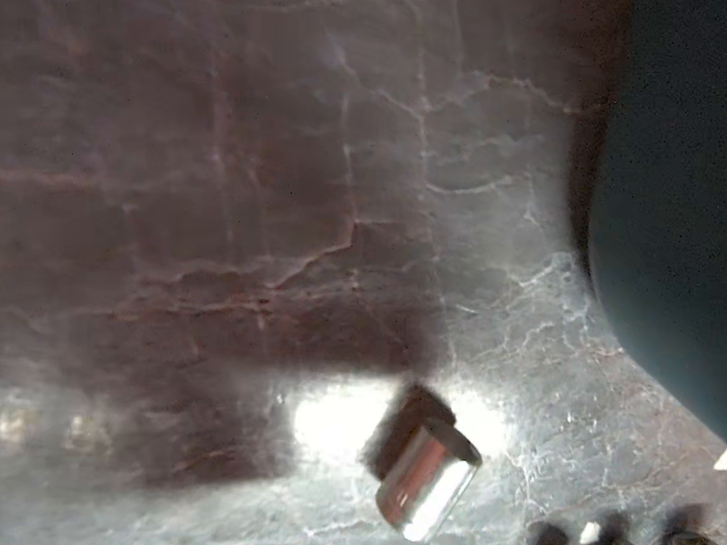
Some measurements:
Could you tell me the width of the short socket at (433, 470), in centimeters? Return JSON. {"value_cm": 1.5}
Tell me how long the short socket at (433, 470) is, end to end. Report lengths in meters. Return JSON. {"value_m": 0.022}
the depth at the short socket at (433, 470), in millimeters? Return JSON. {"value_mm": 108}
